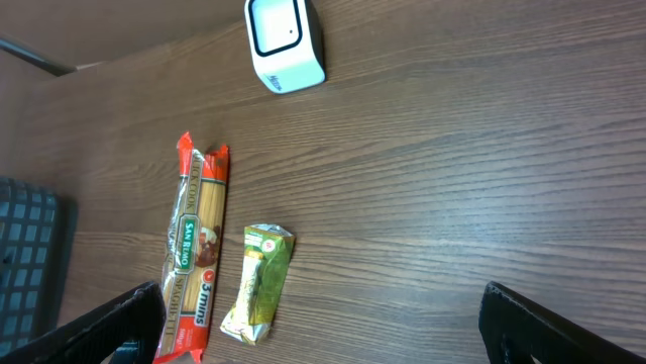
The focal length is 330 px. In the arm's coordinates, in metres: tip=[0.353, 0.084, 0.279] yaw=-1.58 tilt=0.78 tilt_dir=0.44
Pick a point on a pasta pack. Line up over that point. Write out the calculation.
Pasta pack: pixel (198, 207)
Where the gripper would land: (426, 277)
Offset right in the image ≈ -0.292 m
Offset up in the image ≈ 0.088 m
Image right, in the arm's axes = (cos(yaw), sin(yaw)) = (cos(-1.58), sin(-1.58)) = (-0.009, -1.000)
Image up, in the arm's axes = (-sin(yaw), cos(yaw)) = (1.000, -0.009)
Move = offset right × image right + offset up × image up = -0.292 × (-0.009, -1.000) + 0.088 × (1.000, -0.009) = (0.091, 0.291) m
Goal = tip + move = (0.353, 0.084) + (0.091, 0.291) = (0.444, 0.375) m
Length of the move = √(0.091² + 0.291²) = 0.305 m
Lined up before moving (within 0.02 m)? 0.305 ≥ 0.02, so no
